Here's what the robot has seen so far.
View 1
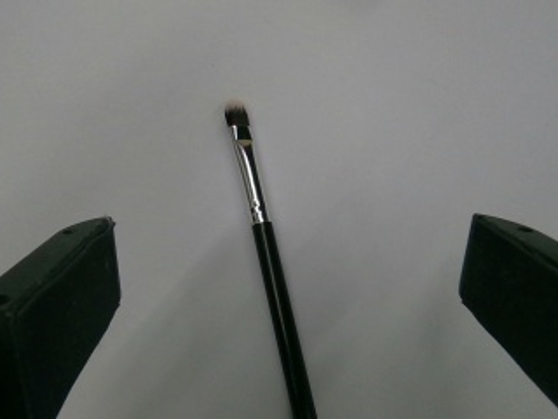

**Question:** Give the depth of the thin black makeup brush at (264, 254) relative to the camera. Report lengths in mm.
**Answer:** Depth: 134 mm.

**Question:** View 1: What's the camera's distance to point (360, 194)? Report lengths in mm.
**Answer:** The camera is 143 mm from point (360, 194).

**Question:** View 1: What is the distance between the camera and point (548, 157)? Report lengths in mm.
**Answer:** Roughly 146 mm from the viewpoint.

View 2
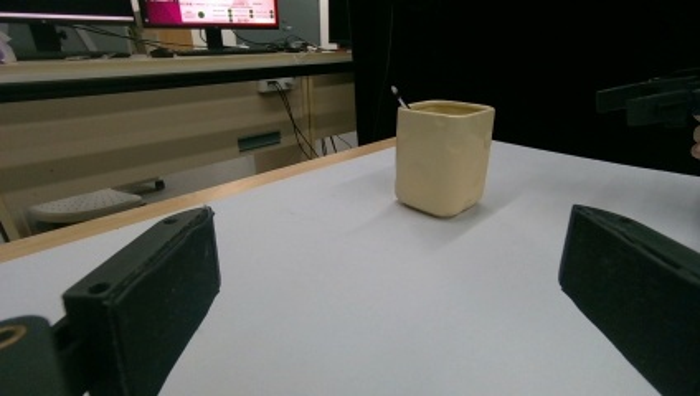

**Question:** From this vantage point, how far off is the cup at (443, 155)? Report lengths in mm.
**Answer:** The camera is 348 mm from the cup at (443, 155).

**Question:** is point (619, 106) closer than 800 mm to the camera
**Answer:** Yes

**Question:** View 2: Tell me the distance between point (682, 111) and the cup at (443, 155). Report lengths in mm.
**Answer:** It comes to 196 mm.

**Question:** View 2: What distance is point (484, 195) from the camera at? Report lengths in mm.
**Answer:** It's roughly 438 mm from the lens.

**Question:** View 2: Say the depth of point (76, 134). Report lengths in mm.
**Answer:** I'd estimate 1165 mm.

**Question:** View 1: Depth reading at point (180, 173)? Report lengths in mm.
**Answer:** Roughly 147 mm from the viewpoint.

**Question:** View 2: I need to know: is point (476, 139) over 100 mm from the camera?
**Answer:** Yes

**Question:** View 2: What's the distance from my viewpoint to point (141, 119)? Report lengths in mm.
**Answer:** Point (141, 119) sits about 1277 mm away.

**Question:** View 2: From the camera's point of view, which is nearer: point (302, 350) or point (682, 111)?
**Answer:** Looks like point (302, 350).

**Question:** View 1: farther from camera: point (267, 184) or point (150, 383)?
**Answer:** The farther one is point (267, 184).

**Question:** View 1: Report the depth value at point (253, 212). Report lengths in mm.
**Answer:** Depth: 141 mm.

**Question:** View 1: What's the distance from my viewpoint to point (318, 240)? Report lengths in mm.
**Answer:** About 138 mm from the camera.

